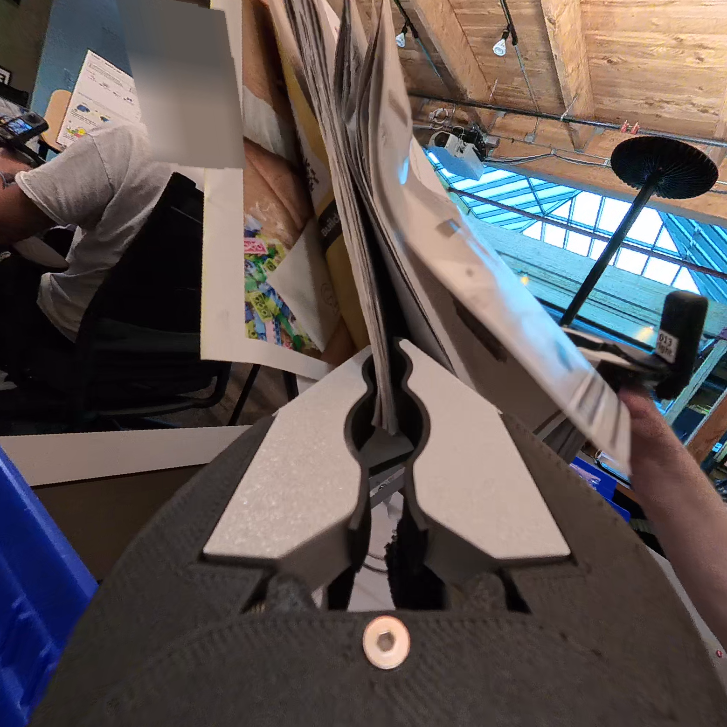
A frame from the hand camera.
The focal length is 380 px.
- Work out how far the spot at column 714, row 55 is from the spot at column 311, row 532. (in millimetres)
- 4334 mm
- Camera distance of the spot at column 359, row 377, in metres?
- 0.110 m
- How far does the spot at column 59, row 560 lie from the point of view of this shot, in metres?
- 0.142 m
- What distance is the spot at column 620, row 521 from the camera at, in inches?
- 2.5 in
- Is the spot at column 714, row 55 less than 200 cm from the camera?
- Nope
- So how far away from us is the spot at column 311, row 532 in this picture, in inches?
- 2.6 in
